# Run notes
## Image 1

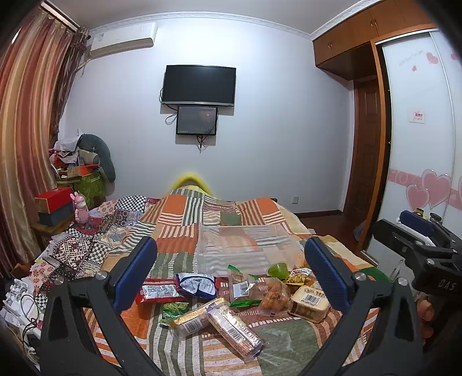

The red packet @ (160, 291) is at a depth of 29.6 centimetres.
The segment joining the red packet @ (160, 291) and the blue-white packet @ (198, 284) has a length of 8.2 centimetres.
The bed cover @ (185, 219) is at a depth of 83.4 centimetres.
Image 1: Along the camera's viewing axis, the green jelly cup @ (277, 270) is 37.8 centimetres out.
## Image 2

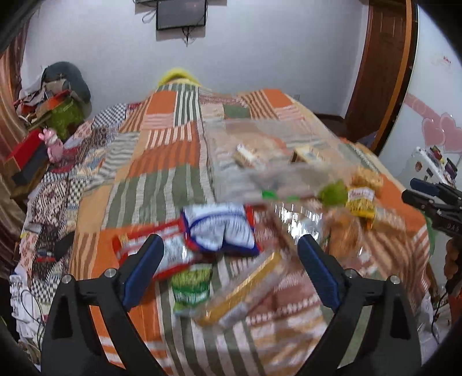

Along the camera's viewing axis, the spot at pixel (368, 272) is 16.7 centimetres out.
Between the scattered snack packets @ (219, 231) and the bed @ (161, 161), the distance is 23.8 centimetres.
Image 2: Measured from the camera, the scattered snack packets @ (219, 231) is 20.8 centimetres away.
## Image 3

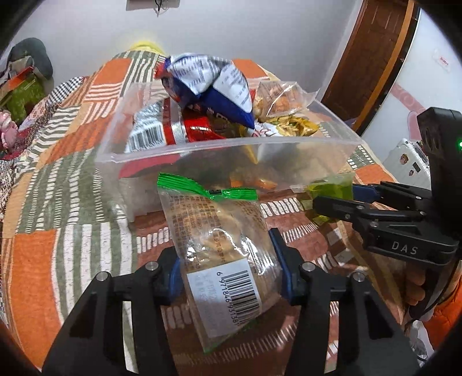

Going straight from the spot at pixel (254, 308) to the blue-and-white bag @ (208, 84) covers 14.7 centimetres.
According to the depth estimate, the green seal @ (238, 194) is 13.1 centimetres from the camera.
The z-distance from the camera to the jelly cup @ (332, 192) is 15.3 centimetres.
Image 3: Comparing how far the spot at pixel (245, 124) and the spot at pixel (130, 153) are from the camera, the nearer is the spot at pixel (130, 153).
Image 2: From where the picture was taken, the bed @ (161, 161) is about 36.7 centimetres away.
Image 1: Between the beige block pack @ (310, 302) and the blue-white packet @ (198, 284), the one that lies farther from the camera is the blue-white packet.
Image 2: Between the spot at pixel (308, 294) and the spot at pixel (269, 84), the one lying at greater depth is the spot at pixel (269, 84).
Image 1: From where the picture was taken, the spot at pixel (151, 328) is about 23.6 centimetres away.
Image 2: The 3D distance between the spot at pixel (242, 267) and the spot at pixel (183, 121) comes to 53.5 centimetres.
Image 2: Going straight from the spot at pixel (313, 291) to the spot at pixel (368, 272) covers 9.1 centimetres.
